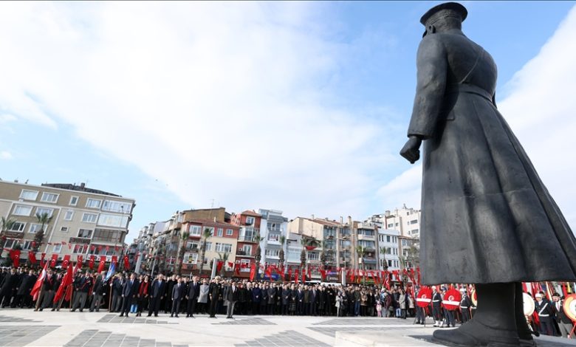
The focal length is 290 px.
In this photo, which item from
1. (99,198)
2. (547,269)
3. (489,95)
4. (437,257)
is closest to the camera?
(547,269)

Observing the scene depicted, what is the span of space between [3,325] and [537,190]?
11.9 meters

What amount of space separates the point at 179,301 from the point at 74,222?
50.4 meters

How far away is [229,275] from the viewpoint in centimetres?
5575

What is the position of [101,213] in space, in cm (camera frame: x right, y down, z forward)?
(-3387, 731, 5356)

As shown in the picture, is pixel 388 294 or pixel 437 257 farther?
pixel 388 294

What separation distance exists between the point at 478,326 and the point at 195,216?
6559 cm

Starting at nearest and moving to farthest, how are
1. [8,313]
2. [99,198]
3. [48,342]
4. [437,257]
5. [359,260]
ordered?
[437,257]
[48,342]
[8,313]
[99,198]
[359,260]

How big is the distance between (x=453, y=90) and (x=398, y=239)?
7324 centimetres

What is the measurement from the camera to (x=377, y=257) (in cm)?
6638

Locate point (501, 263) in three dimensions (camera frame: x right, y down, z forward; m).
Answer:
(1.68, 0.71, 2.33)

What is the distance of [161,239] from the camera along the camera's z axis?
256 feet

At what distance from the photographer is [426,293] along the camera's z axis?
585 inches

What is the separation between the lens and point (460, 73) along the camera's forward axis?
3.14 m

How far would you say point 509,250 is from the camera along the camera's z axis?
232cm

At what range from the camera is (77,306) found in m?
14.0

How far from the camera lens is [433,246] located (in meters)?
2.74

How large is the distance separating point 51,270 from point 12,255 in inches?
370

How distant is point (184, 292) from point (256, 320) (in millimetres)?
4328

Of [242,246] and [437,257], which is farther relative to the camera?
[242,246]

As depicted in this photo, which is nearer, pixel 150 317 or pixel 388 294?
pixel 150 317

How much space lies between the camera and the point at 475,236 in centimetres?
248

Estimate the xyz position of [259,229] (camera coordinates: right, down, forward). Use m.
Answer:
(-5.82, 11.56, 60.31)
